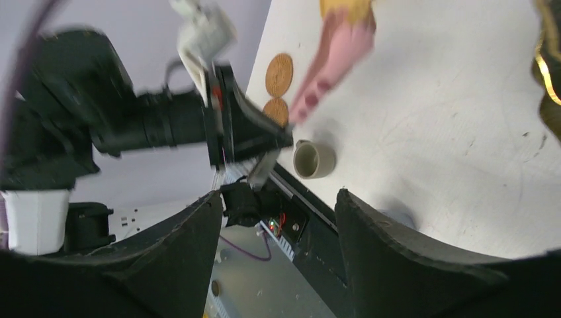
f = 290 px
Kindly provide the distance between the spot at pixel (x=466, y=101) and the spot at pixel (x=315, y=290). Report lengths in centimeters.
41.6cm
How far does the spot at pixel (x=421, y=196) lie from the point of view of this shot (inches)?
15.8in
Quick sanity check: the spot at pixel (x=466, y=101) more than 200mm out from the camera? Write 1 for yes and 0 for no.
1
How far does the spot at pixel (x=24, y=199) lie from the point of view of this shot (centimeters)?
28.3cm
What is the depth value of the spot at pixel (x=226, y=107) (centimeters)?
26.6cm
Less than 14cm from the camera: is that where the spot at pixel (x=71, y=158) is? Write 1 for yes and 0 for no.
0
